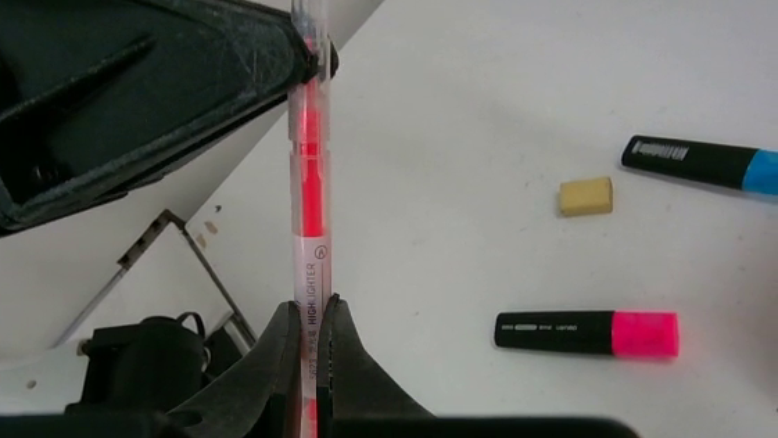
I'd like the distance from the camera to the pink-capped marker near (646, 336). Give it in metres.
0.303 metres.

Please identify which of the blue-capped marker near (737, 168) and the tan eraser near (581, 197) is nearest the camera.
The blue-capped marker.

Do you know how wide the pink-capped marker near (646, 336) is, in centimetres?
2.5 centimetres.

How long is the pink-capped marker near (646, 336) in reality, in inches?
4.1 inches.

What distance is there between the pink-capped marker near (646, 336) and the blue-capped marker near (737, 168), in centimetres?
11.5 centimetres.

